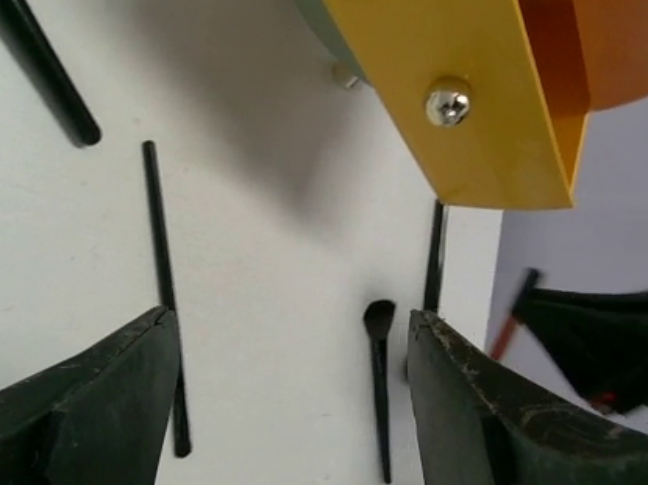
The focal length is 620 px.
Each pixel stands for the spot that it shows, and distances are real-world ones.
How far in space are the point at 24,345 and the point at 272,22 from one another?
0.792ft

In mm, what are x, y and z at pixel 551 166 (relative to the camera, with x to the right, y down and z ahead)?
(115, -39, 312)

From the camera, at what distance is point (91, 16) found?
11.00 inches

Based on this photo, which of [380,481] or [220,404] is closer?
[220,404]

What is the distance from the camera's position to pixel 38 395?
0.089m

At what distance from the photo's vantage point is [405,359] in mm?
571

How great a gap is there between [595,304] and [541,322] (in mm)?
38

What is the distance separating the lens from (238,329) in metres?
0.380

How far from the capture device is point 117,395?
102mm

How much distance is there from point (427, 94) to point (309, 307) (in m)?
0.207

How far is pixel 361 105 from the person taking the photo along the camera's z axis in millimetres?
483

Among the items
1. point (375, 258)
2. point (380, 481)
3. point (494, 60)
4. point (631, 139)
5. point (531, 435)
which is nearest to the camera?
point (531, 435)

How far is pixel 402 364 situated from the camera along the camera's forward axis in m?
0.569

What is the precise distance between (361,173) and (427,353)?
378 millimetres

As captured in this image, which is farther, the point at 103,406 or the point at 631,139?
the point at 631,139

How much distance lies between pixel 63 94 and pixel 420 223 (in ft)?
1.273

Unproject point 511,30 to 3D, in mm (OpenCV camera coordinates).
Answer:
(74, -84, 246)

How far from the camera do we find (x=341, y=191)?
0.467m

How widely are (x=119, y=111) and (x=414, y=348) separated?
21.6 centimetres

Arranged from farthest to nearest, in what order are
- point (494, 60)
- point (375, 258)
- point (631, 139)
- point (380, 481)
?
point (631, 139), point (380, 481), point (375, 258), point (494, 60)

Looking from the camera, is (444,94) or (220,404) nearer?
(444,94)

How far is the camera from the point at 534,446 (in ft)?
0.222

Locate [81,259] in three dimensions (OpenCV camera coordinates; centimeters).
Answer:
(-11.3, 0.8, 28.4)
